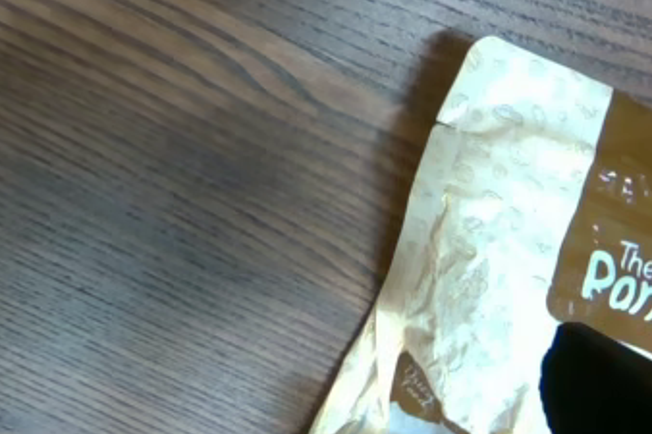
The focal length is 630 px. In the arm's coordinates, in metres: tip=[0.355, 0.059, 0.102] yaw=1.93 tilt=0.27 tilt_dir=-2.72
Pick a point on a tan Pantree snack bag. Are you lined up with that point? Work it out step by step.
Tan Pantree snack bag: pixel (593, 217)
Where the gripper would land: (241, 168)
Offset right in the picture: about 0.098 m
Offset up in the picture: about -0.004 m
Picture right, in the arm's axes = (cos(yaw), sin(yaw)) = (cos(1.93), sin(1.93)) = (-0.352, 0.936)
Picture up, in the arm's axes = (-sin(yaw), cos(yaw)) = (-0.936, -0.352)
Move = offset right * picture right + offset up * picture up = 0.098 * (-0.352, 0.936) + (-0.004) * (-0.936, -0.352) = (-0.031, 0.093) m
New position = tip + move = (0.355, 0.059) + (-0.031, 0.093) = (0.324, 0.152) m
Length of the move = sqrt((-0.031)^2 + 0.093^2) = 0.098 m
Lined up (within 0.02 m)? 0.098 >= 0.02, so no
